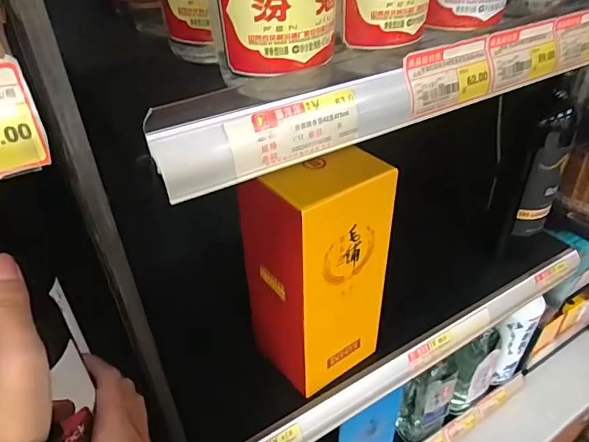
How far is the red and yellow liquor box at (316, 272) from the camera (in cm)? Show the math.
Edges: (311, 159), (310, 397)
Real span ≈ 22.6 cm
Span in the image = sqrt((311 - 310)^2 + (397 - 159)^2) = 238 px
Focal length ≈ 450 px
Distance = focal length * real span / span in the image = 450 * 22.6 / 238 = 42.7 cm
